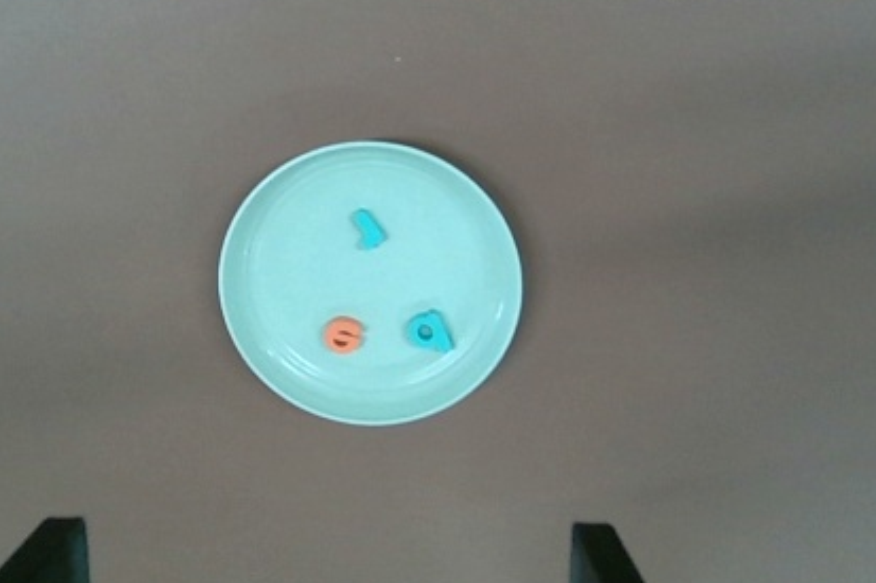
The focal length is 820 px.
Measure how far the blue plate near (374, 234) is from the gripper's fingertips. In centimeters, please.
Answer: 38.6
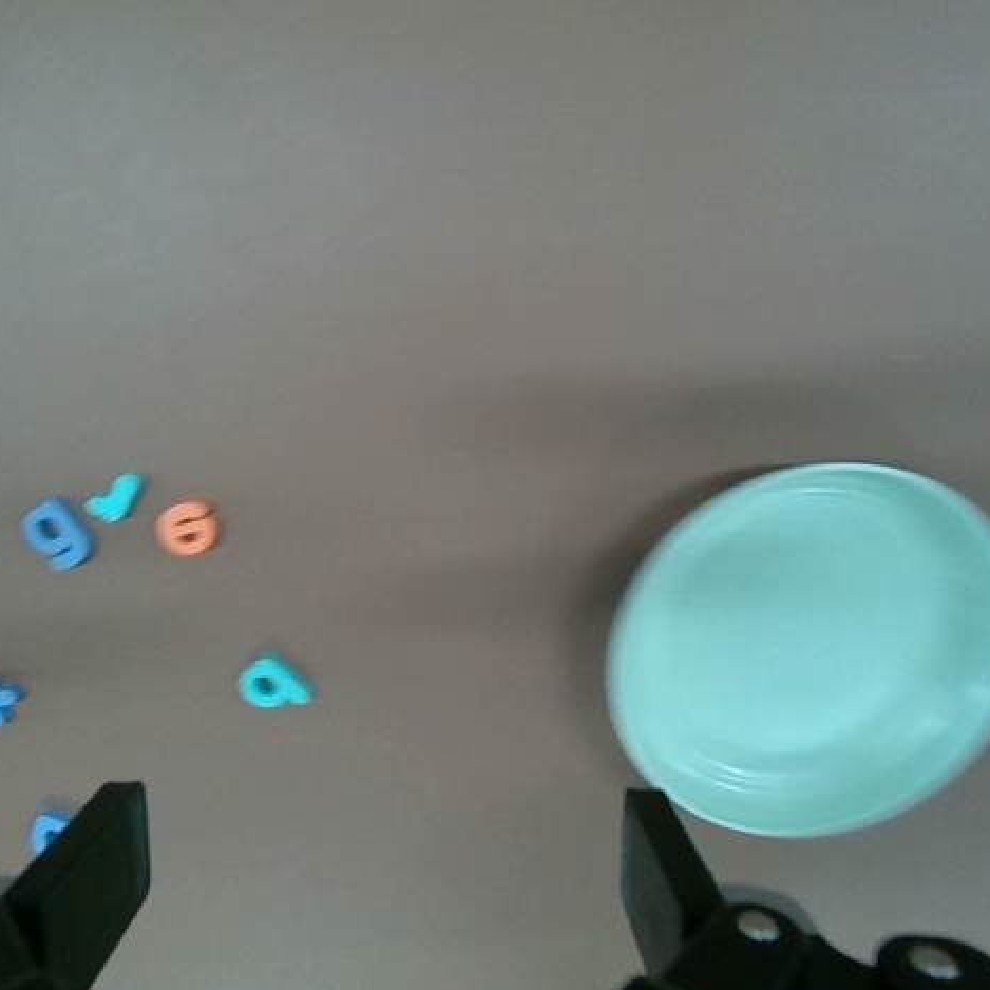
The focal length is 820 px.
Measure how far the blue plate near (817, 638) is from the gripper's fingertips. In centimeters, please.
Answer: 31.5
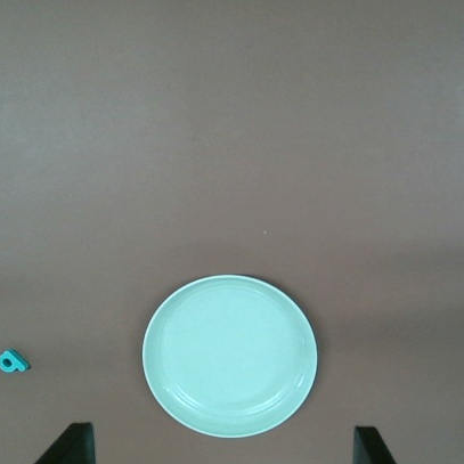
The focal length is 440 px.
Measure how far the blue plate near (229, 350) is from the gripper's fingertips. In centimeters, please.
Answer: 35.8
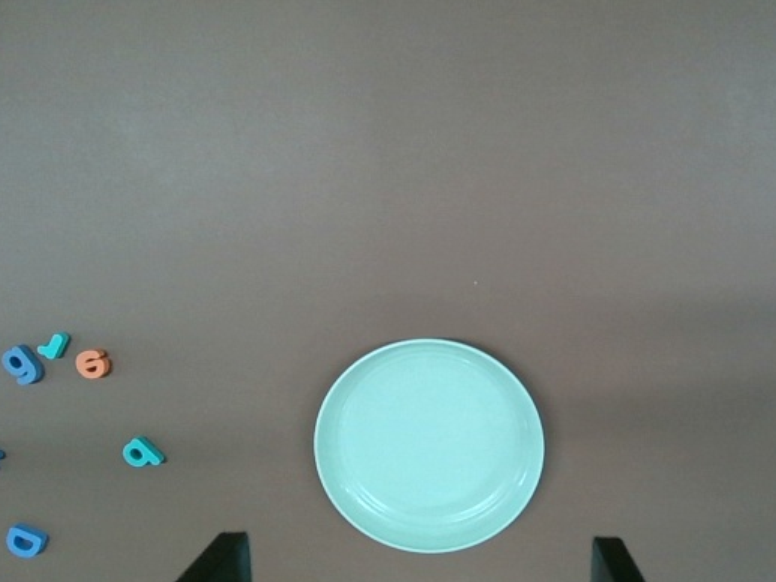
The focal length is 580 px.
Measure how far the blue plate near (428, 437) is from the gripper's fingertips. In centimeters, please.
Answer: 35.9
